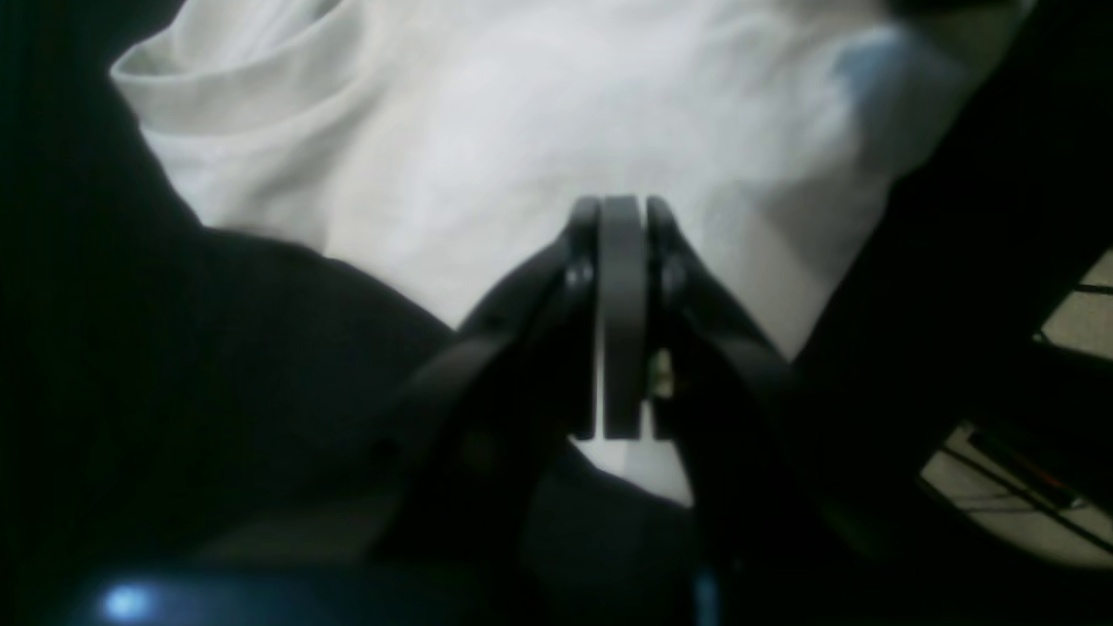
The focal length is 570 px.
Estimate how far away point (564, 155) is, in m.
0.205
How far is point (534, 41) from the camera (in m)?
0.204
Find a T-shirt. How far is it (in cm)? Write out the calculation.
Position in the image: (584, 68)
Edges: (136, 117), (950, 117)
Apparent size = 950 - 136 = 814 px
Real size ≈ 31.4 cm
Distance = focal length · real size / apparent size = 570 · 31.4 / 814 = 22.0 cm
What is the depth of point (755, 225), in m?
0.189
